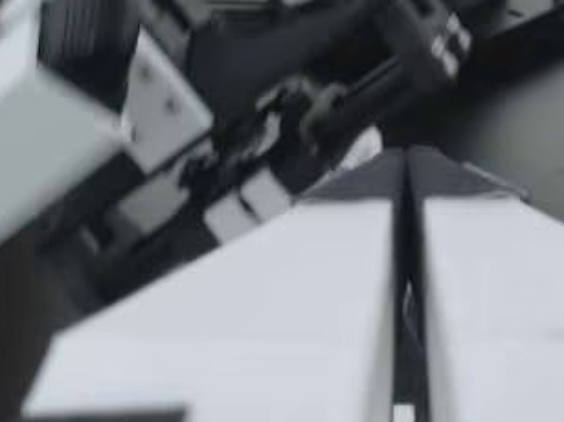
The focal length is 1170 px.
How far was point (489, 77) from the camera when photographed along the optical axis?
28.26 inches

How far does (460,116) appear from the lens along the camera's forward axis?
0.682m

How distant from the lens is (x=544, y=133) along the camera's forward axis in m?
0.664

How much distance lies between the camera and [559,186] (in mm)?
622

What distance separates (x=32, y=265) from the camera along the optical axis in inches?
23.32

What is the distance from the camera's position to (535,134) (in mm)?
663

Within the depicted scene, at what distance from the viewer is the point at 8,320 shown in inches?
22.16

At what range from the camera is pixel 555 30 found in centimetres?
75.0
